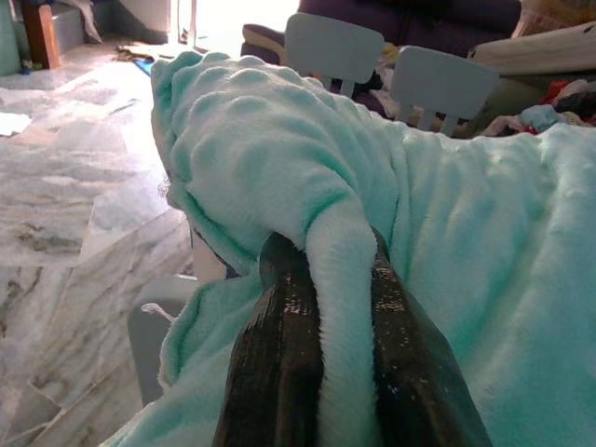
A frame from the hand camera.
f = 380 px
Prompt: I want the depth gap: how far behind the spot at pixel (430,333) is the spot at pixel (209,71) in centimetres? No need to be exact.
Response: 9

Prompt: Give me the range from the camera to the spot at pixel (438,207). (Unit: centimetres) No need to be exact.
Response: 12

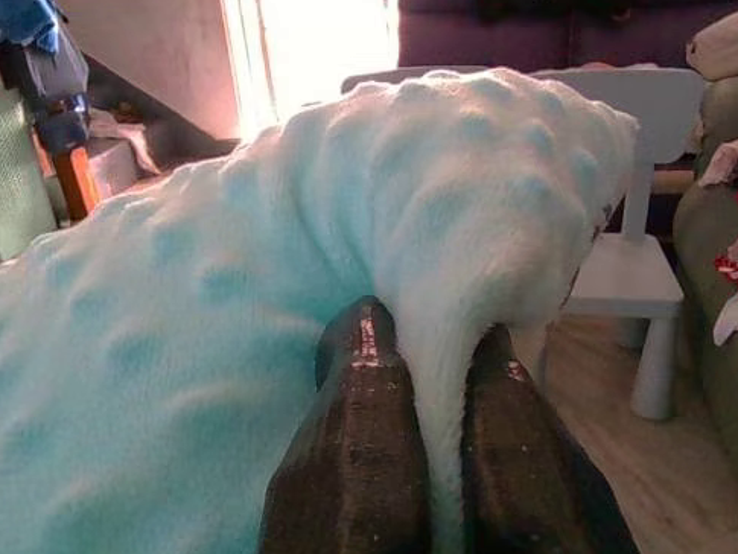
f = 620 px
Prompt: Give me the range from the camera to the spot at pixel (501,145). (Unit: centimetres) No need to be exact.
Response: 11

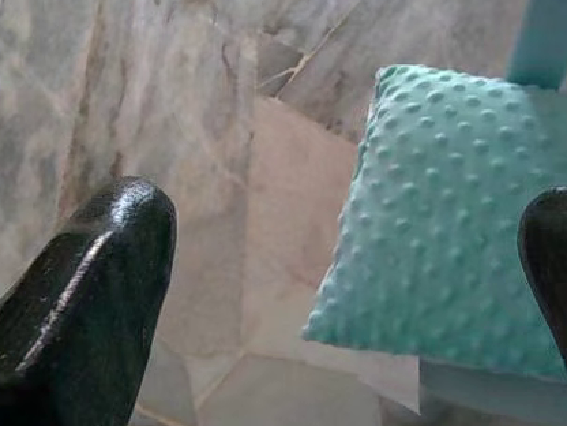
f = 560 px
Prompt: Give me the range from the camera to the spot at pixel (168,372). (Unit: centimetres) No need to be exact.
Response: 81

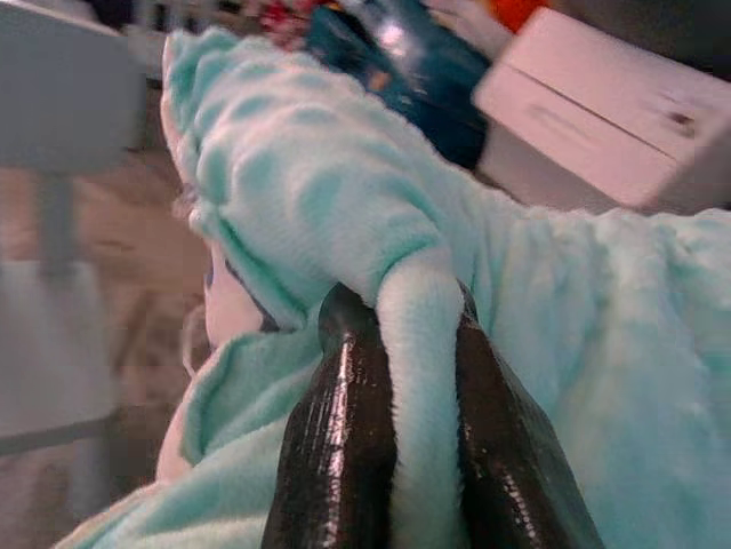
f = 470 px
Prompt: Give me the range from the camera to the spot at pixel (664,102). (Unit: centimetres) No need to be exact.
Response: 65

